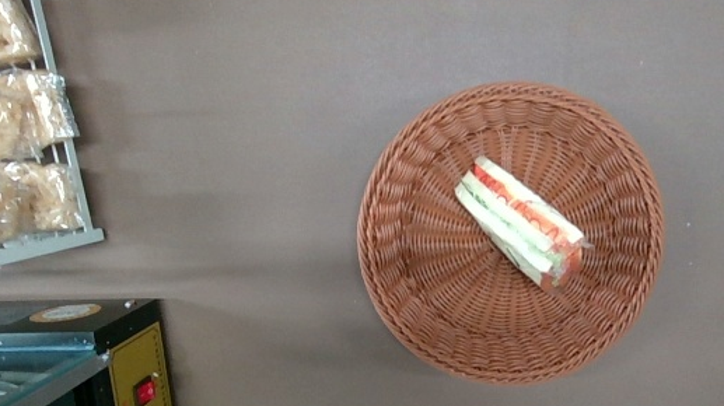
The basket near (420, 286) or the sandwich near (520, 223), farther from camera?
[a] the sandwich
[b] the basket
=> b
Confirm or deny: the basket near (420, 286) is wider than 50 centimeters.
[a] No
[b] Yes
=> a
